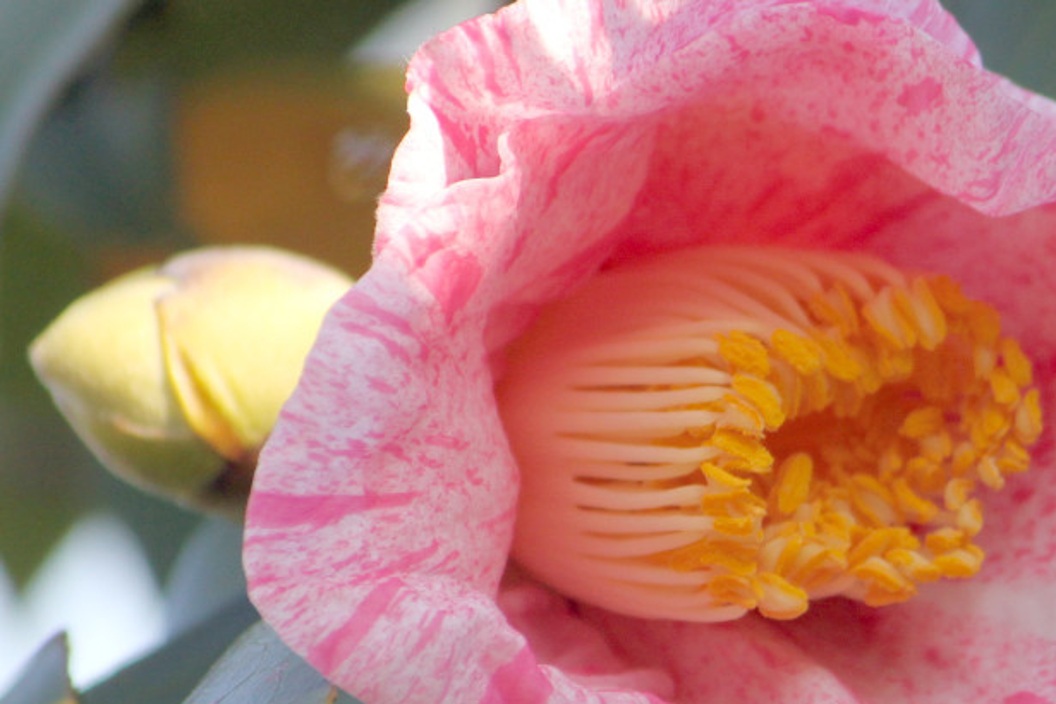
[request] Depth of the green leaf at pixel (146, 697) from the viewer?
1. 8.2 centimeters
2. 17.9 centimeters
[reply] 2
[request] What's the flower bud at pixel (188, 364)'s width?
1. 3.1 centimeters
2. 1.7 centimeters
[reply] 2
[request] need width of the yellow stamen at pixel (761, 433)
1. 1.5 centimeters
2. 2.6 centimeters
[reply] 2
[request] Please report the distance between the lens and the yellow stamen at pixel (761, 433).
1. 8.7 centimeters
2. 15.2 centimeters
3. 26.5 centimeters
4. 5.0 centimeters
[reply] 2
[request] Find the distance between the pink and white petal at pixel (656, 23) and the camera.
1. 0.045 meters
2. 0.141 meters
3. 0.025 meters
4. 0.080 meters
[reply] 2
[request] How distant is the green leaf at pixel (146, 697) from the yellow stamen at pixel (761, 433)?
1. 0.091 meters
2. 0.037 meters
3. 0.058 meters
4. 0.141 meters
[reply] 3
